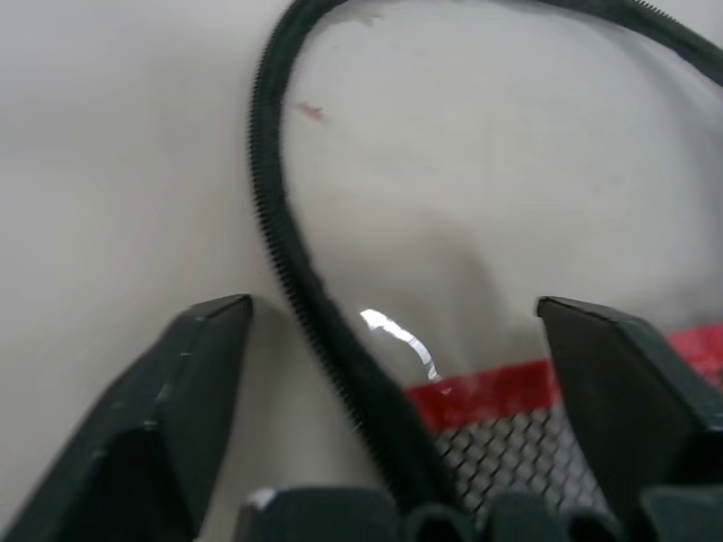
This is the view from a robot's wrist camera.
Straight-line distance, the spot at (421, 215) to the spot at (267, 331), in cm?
~5.6 centimetres

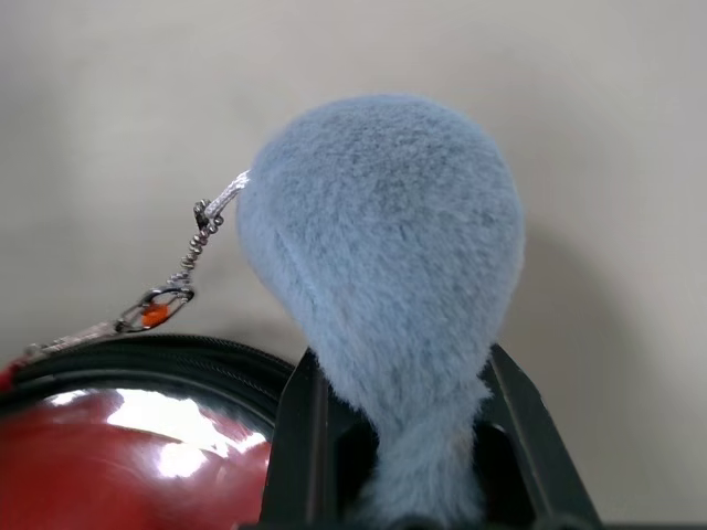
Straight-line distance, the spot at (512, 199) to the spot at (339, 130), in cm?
~3.1 centimetres

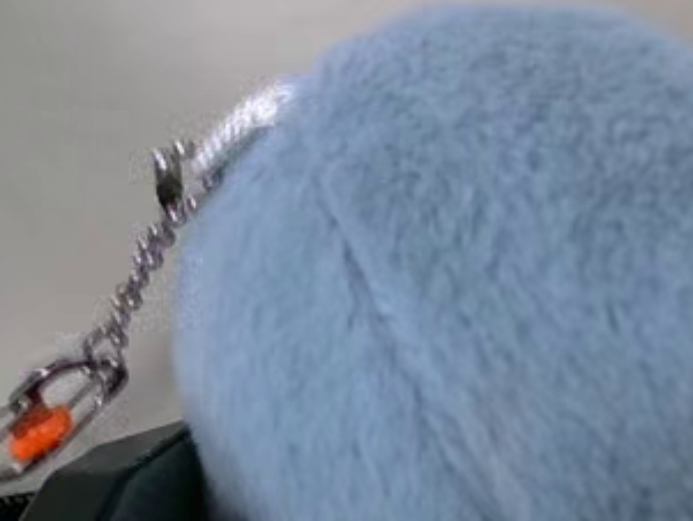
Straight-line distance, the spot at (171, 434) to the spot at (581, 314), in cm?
~4.1 centimetres

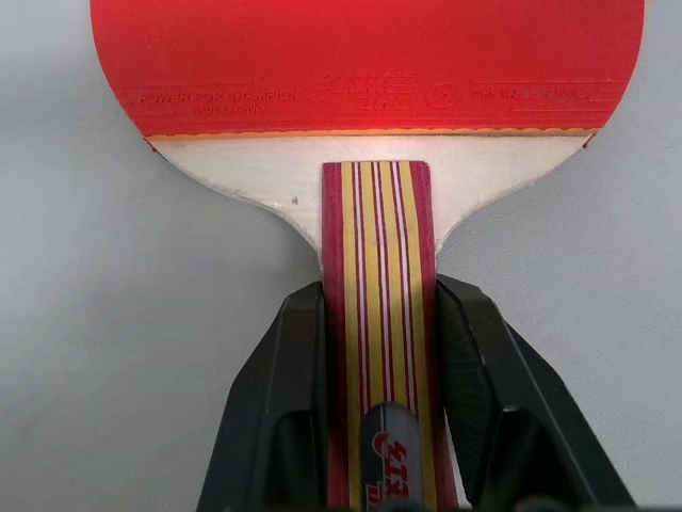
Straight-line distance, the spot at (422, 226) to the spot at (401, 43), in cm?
~4.7 centimetres

